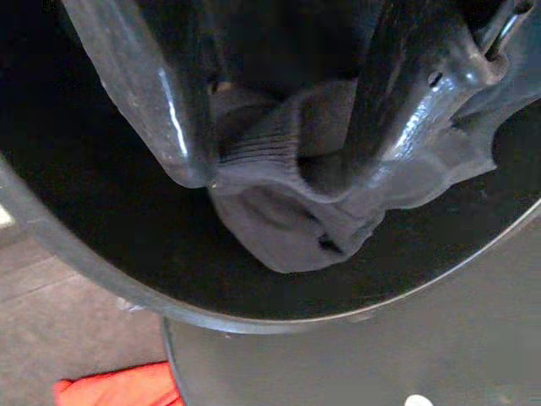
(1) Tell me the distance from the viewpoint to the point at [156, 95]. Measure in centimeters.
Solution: Depth: 5.9 cm.
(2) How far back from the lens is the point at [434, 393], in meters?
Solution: Its depth is about 0.208 m.
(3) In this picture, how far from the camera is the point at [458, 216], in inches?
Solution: Close to 8.1 in.
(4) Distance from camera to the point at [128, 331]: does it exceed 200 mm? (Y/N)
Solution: Y
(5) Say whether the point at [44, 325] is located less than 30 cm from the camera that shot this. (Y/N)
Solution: N
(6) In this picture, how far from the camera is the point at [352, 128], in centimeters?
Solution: Depth: 8.4 cm.
